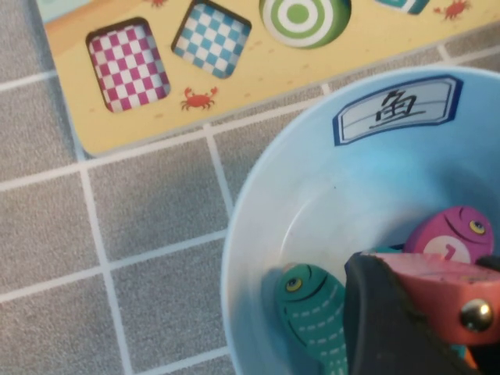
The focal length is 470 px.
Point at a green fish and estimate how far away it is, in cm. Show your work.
Position in the image: (312, 312)
Opposite edges: (309, 264), (312, 357)
Size in pixels = √((312 − 309)² + (357 − 264)²) = 93 px
Physical size ≈ 2.8 cm
Distance from the camera = focal length × physical size / size in pixels = 470 × 2.8 / 93 = 14.2 cm
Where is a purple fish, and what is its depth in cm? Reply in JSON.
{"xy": [453, 238], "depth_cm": 15.3}
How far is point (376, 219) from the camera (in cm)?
16.9
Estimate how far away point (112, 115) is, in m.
0.175
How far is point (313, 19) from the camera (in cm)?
18.7
